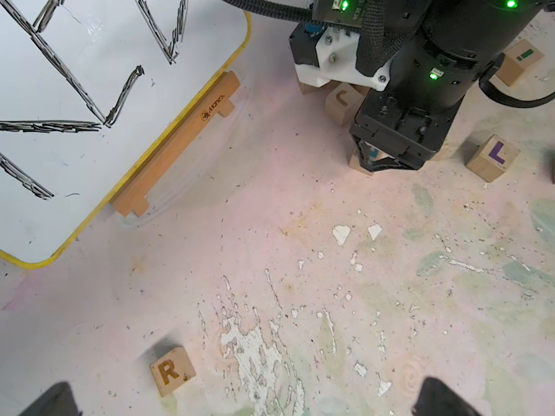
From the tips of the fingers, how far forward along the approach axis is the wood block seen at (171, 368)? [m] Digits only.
0.16

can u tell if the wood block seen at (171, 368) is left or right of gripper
left

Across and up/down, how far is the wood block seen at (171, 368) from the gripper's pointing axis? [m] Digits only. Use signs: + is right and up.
[-0.07, -0.20]

